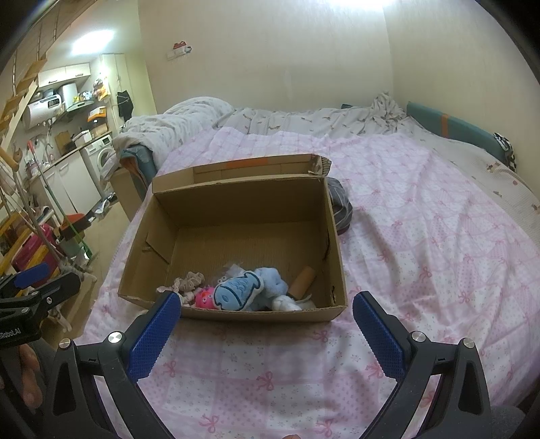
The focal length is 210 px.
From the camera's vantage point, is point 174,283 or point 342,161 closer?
point 174,283

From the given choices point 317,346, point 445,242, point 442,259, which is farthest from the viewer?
point 445,242

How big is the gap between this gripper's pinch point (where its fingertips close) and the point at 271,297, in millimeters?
125

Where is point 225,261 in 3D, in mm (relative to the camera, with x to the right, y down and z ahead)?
(-71, 45, 339)

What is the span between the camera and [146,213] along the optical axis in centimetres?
29.2

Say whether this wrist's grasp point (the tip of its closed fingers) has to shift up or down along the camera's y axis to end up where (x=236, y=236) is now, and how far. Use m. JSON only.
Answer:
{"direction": "up", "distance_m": 0.032}

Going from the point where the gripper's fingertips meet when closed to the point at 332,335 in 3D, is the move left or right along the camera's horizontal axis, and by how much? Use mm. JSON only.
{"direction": "right", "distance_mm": 81}

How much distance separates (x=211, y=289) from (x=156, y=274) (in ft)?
0.38

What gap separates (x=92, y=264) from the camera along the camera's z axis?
117.3cm

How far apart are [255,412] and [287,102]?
179.8 cm

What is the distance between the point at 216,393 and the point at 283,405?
81mm

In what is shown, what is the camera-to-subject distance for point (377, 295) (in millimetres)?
273

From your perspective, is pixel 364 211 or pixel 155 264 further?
pixel 364 211

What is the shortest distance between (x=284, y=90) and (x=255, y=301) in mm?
1671

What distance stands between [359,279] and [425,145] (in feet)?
3.00

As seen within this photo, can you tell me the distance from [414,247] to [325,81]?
159.7 centimetres

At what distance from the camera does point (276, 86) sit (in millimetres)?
1352

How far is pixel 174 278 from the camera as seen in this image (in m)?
0.33

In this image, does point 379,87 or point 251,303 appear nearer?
point 251,303

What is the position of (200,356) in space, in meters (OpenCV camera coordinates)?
(-0.089, 0.160, 0.228)

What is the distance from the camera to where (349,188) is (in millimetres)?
483

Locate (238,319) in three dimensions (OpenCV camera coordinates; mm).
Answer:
(-36, 102, 234)

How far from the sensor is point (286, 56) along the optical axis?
1.17 metres

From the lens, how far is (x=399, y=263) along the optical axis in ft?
0.96

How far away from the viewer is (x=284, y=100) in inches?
56.06

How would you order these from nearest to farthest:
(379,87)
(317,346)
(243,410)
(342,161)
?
(243,410) → (317,346) → (342,161) → (379,87)

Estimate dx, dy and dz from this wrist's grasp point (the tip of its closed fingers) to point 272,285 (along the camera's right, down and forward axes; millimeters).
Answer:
(4, 26, 118)
